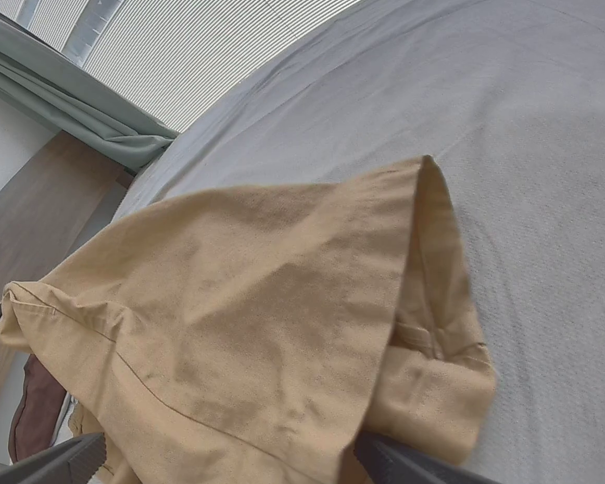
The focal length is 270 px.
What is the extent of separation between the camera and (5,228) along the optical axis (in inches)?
24.48

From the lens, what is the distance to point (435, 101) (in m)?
0.214

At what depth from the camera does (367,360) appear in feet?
0.261

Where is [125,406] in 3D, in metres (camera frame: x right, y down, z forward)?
(-0.092, 0.086, 0.104)

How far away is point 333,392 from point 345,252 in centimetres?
5.1

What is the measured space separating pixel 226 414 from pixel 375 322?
68 millimetres

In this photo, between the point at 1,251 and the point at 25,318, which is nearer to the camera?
the point at 25,318

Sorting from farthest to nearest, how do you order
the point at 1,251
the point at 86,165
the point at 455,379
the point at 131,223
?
the point at 86,165
the point at 1,251
the point at 131,223
the point at 455,379

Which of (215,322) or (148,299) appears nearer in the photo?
(215,322)

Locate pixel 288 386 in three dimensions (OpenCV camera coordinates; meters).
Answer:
(-0.003, 0.050, 0.087)

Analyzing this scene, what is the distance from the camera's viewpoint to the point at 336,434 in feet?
0.221

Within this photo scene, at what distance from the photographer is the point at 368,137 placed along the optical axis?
0.767 feet

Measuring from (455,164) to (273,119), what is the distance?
0.319 metres

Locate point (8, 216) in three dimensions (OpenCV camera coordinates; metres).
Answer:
(-1.079, -0.169, 0.644)

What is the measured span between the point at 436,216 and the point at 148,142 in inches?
50.96

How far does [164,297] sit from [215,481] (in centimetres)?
12.6

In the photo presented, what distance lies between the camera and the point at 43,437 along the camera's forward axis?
0.754ft

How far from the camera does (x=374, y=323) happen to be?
0.283 ft

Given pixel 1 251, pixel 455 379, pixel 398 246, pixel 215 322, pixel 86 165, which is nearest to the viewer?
pixel 455 379

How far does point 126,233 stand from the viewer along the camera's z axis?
0.215 m

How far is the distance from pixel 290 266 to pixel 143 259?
0.160m

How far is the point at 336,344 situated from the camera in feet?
0.289

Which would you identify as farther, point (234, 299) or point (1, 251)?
point (1, 251)
